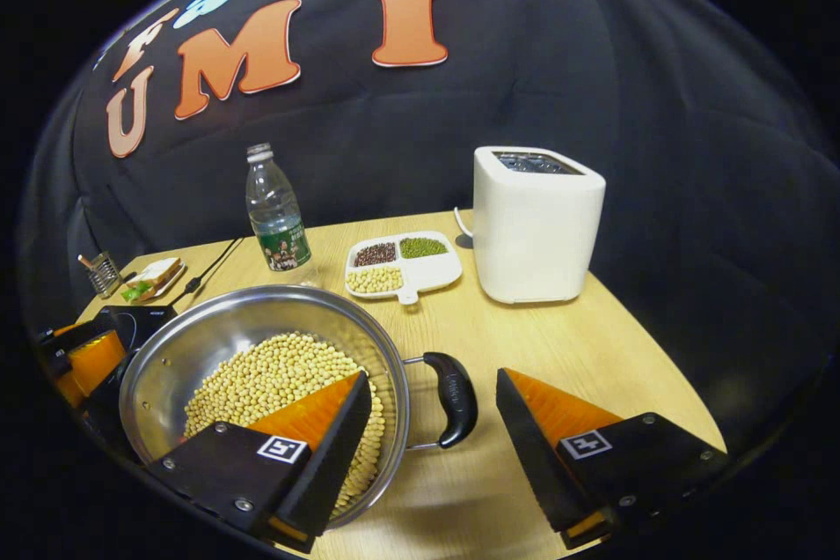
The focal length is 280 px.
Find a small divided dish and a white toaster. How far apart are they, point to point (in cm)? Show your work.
Small divided dish: pixel (401, 262), depth ≈ 37.7 cm
White toaster: pixel (538, 224), depth ≈ 24.2 cm
Difference in the image plane ≈ 14.3 cm
Depth difference = 37.7 - 24.2 = 13.5 cm
Straight-line distance = √(difference in the image plane² + depth difference²) = √(14.3² + 13.5²) = 19.7 cm
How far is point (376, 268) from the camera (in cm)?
36.9
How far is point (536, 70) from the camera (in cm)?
49.2
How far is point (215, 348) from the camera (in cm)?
21.1
